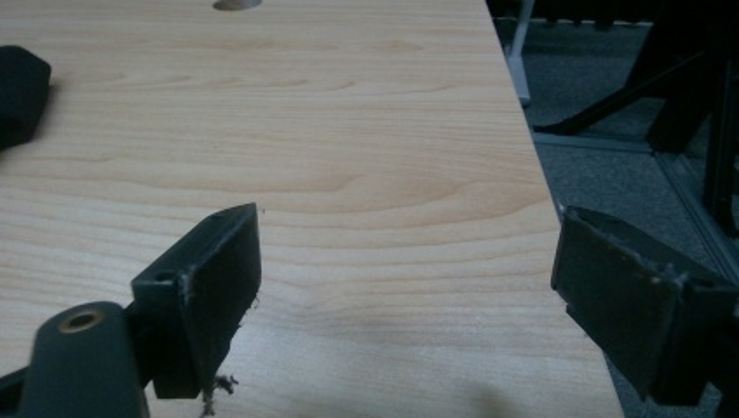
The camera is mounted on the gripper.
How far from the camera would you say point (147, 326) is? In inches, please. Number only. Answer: 2.4
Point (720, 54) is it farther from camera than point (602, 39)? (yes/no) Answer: No
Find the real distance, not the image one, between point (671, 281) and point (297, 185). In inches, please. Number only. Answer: 6.0
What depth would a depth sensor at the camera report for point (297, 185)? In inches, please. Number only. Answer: 7.3
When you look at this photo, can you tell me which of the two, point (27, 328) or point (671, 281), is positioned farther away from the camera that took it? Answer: point (27, 328)
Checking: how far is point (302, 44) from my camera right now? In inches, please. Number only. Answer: 12.1
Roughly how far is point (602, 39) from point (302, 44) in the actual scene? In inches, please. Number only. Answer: 75.0
